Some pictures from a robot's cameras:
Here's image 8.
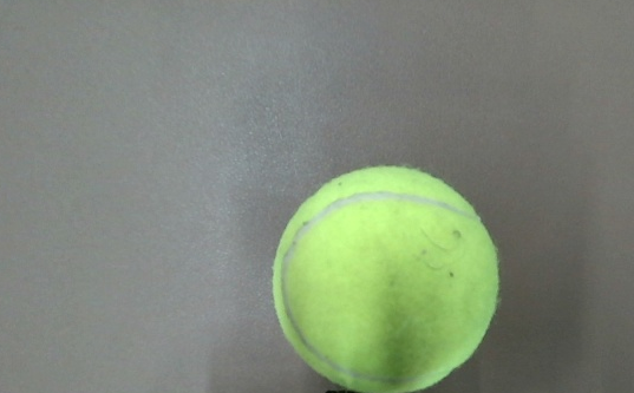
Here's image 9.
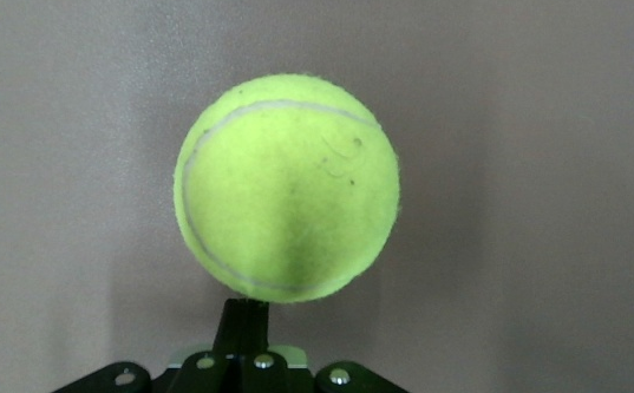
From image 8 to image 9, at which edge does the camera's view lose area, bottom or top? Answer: top
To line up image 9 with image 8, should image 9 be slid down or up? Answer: down
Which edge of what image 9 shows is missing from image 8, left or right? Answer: right
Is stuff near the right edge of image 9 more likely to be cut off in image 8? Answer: yes
